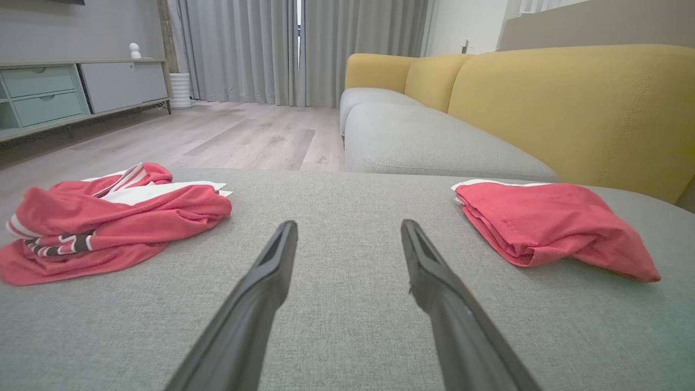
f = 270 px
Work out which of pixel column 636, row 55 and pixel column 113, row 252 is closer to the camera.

pixel column 113, row 252

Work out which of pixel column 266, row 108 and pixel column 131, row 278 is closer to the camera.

pixel column 131, row 278

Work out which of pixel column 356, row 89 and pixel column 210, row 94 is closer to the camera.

pixel column 356, row 89

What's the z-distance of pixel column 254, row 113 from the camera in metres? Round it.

2.9

